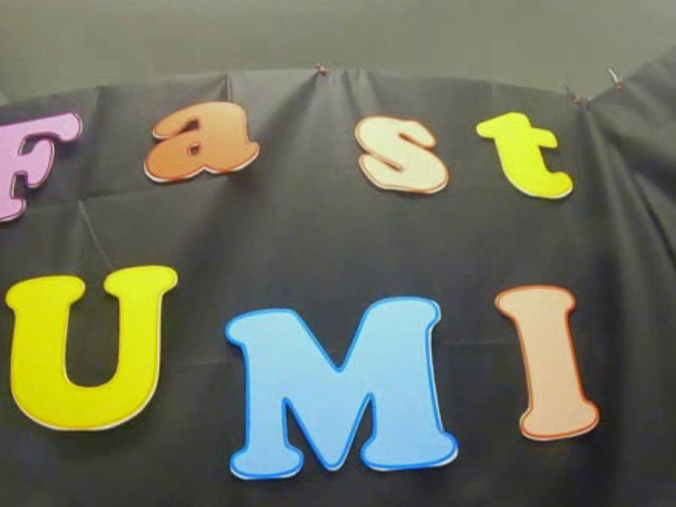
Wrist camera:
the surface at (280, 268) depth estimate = 885 millimeters.
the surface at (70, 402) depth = 715 millimeters.
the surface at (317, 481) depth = 677 millimeters.
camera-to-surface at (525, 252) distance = 943 millimeters.
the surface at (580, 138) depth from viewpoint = 1161 millimeters.
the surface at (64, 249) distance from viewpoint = 888 millimeters.
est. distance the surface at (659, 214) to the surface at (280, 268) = 791 millimeters.
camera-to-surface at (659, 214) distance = 915 millimeters.
